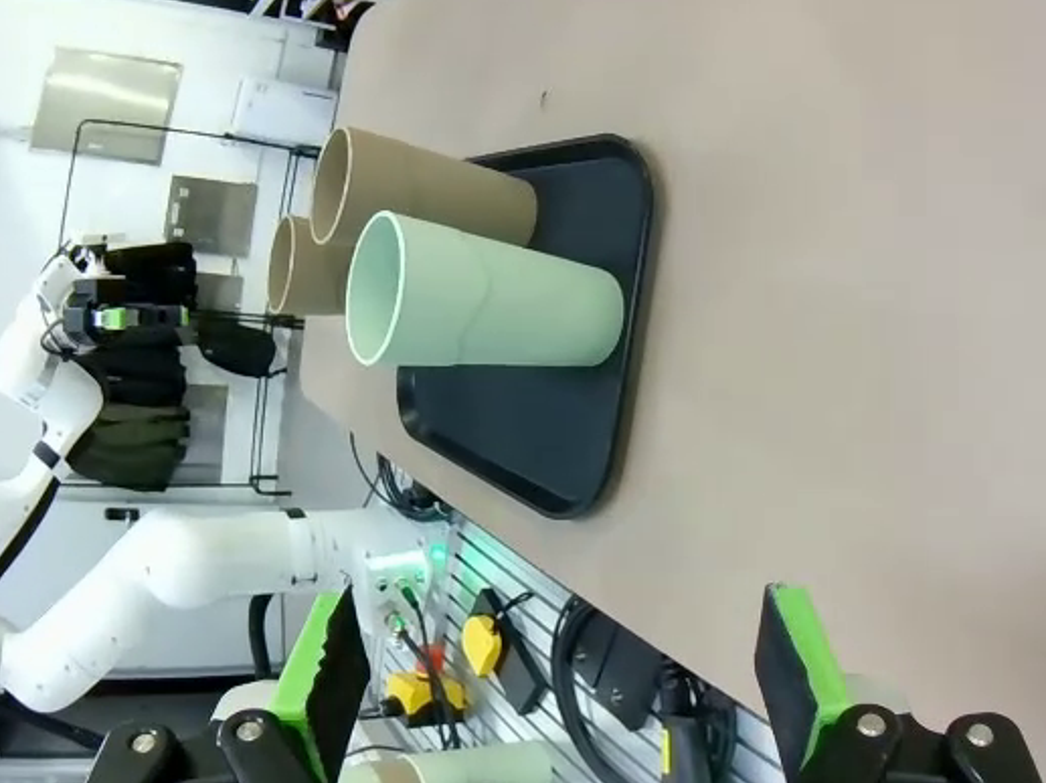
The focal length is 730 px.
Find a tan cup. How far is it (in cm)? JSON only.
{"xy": [369, 175], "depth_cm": 46.6}
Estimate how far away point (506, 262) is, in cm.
41.1
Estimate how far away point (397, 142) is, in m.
0.49
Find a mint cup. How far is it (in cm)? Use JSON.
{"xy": [438, 296], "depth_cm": 38.1}
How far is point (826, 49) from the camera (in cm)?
33.8
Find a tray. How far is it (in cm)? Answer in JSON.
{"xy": [535, 429], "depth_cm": 54.7}
